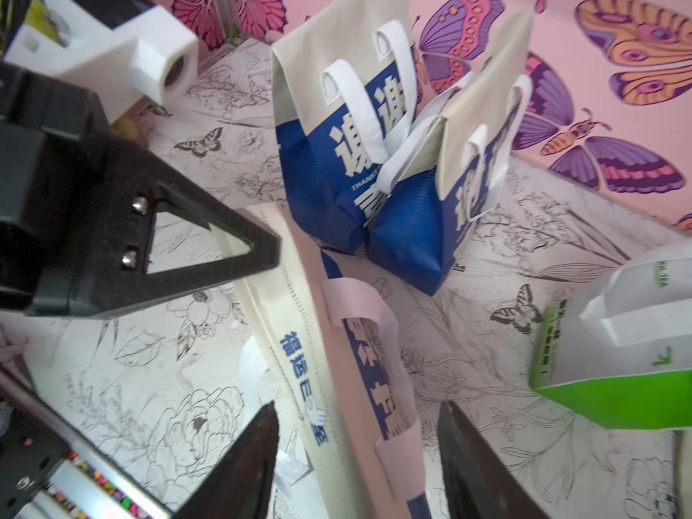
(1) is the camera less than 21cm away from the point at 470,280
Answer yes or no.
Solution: no
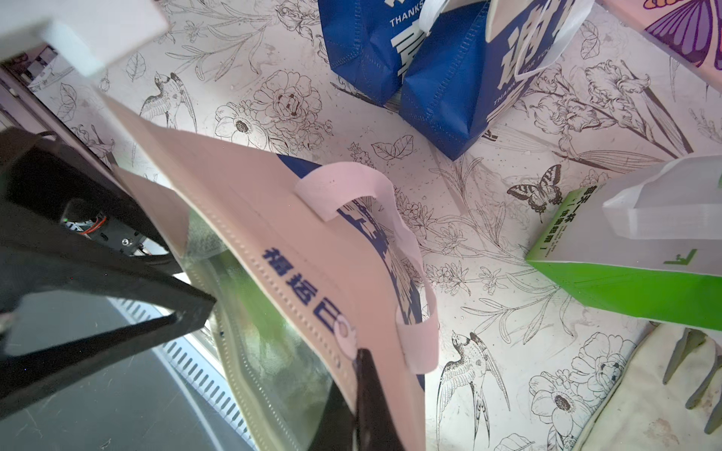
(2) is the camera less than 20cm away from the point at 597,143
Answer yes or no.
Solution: no
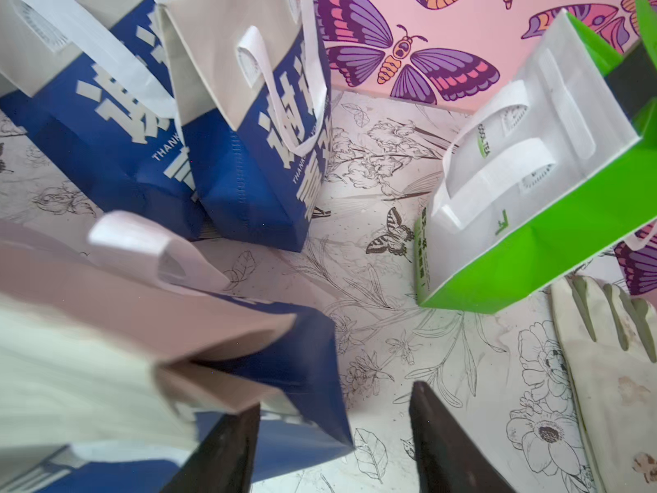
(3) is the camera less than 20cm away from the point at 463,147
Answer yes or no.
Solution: no
